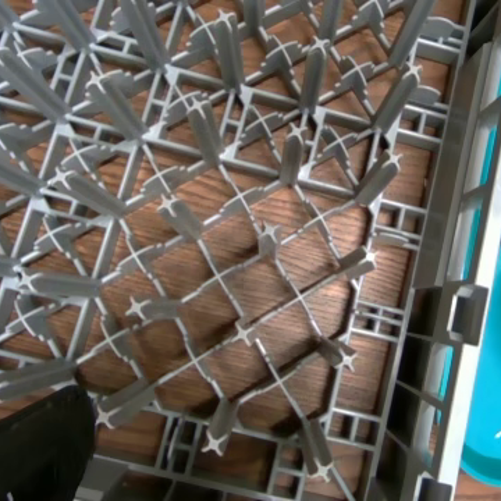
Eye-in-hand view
Query: If a pan meant to centre the dish rack at (74,82) went the right way but far too far, which edge of the view would the dish rack at (74,82) drift toward, right or left?
Result: right
Query: If I add a logo on one half, which half makes it overlap the part of the dish rack at (74,82), left or right?
Result: left
